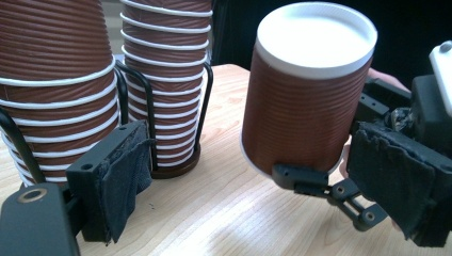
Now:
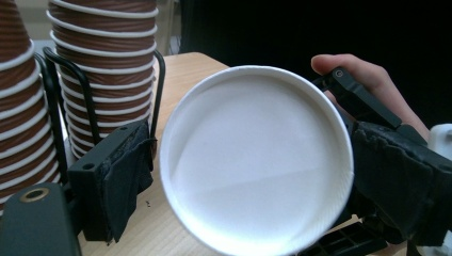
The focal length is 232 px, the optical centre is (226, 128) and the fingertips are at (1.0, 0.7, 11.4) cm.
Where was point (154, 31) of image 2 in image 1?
[206, 44]
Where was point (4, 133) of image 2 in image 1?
[85, 132]
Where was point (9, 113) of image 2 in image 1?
[91, 115]
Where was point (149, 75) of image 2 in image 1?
[199, 83]
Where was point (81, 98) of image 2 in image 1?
[144, 103]
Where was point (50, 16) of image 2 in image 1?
[124, 34]
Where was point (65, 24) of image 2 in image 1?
[136, 39]
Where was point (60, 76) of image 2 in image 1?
[127, 84]
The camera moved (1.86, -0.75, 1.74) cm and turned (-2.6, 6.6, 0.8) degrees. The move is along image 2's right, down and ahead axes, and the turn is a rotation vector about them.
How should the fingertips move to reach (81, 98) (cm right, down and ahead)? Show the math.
Match in image 1: (144, 103)
Lens distortion: small
With the camera's turn undone = (144, 103) rotated by (2.6, -6.6, -0.8) degrees = (111, 92)
Parallax in x = 111 - 81 = 30 px
Pixels from centre = 111 - 226 = -115 px
Depth = (focal length * move right - pixels from centre * move ahead) / parallax = (232 * 1.86 - (-115) * 1.74) / 30 = (431.52 - (-200.1)) / 30 = 631.62 / 30 = 21.1 cm
Right of the camera = (x - centre x) * depth / focal length = (81 - 226) * 21.1 / 232 = -13.2 cm
Down from the camera = (y - centre y) * depth / focal length = (98 - 128) * 21.1 / 232 = -2.7 cm
Offset = (right, down, depth) - fingertips = (-13.2, -2.7, 21.1) - (1.0, 0.7, 11.4) = (-14.2, -3.4, 9.7) cm
Between the fingers? no
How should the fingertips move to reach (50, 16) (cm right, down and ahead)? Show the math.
Match in image 1: (124, 34)
Lens distortion: small
With the camera's turn undone = (124, 34) rotated by (2.6, -6.6, -0.8) degrees = (86, 17)
Parallax in x = 86 - 50 = 36 px
Pixels from centre = 86 - 226 = -140 px
Depth = (focal length * move right - pixels from centre * move ahead) / parallax = (232 * 1.86 - (-140) * 1.74) / 36 = (431.52 - (-243.6)) / 36 = 675.12 / 36 = 18.8 cm
Right of the camera = (x - centre x) * depth / focal length = (50 - 226) * 18.8 / 232 = -14.3 cm
Down from the camera = (y - centre y) * depth / focal length = (16 - 128) * 18.8 / 232 = -9.1 cm
Offset = (right, down, depth) - fingertips = (-14.3, -9.1, 18.8) - (1.0, 0.7, 11.4) = (-15.3, -9.8, 7.4) cm
Between the fingers? no
